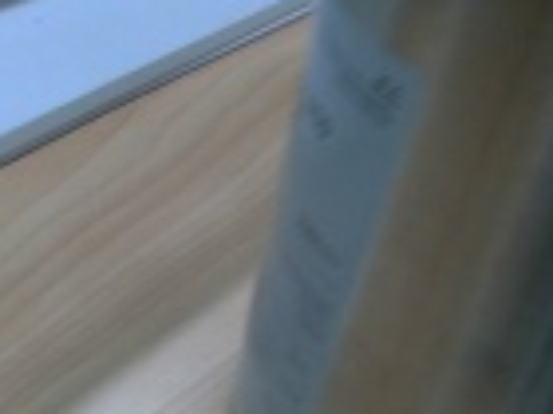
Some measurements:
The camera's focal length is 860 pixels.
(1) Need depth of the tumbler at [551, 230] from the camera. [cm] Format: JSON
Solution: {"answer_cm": 13.5}
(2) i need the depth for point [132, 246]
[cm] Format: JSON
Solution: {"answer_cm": 28.2}
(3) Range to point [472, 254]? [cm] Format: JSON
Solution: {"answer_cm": 14.1}
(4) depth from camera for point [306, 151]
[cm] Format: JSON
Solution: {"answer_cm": 15.9}
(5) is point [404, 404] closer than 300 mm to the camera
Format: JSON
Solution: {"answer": true}
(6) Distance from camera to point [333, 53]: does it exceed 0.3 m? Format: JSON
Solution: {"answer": false}
